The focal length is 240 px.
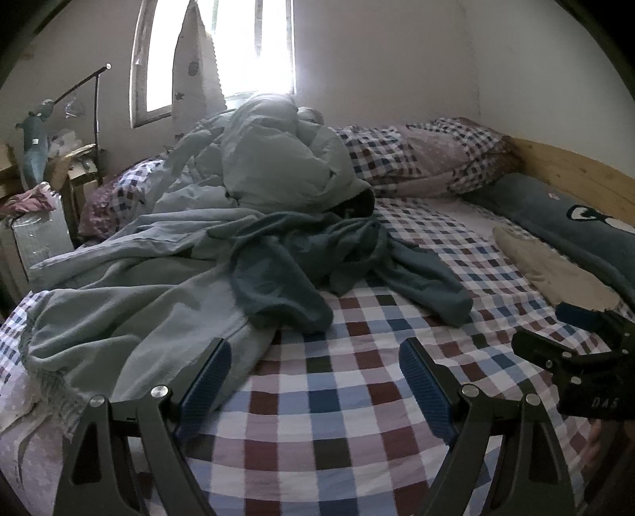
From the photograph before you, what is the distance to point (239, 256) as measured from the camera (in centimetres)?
29.9

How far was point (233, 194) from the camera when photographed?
0.454 metres

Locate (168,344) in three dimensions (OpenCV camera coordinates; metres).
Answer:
(-0.132, 0.063, 0.190)

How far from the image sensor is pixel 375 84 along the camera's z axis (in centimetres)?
94.2

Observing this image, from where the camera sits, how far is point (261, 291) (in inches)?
10.48

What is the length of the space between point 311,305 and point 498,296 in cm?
30.0

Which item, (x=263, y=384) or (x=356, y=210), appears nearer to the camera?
(x=263, y=384)

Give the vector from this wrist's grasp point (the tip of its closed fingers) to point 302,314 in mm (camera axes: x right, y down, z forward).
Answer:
(-11, 5, 119)

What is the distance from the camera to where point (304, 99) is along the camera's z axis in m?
0.973

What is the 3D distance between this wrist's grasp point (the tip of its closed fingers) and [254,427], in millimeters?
94

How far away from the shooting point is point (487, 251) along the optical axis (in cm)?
44.4

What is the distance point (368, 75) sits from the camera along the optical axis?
916 millimetres

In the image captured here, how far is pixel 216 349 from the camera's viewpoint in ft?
0.327

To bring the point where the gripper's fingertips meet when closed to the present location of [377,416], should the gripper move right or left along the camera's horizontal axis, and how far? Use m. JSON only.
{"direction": "right", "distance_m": 0.049}

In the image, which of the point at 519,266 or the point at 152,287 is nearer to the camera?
the point at 152,287

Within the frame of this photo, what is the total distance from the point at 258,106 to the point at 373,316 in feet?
1.657

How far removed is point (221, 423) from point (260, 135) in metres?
0.466

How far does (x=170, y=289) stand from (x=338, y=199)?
1.310 ft

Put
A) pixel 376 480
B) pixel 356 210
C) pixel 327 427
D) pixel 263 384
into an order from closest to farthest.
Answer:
pixel 376 480
pixel 327 427
pixel 263 384
pixel 356 210

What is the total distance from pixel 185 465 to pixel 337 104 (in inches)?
51.84

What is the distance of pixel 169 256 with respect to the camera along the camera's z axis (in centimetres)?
30.6

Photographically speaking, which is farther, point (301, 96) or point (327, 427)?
point (301, 96)

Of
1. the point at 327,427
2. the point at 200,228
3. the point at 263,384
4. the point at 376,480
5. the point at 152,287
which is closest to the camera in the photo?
the point at 376,480

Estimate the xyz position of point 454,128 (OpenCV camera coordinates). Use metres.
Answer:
(0.605, -0.627, 0.775)

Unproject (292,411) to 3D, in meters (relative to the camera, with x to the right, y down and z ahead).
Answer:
(-0.016, 0.106, 0.169)

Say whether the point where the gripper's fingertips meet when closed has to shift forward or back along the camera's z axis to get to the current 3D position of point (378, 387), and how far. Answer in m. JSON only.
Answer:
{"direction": "forward", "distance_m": 0.055}
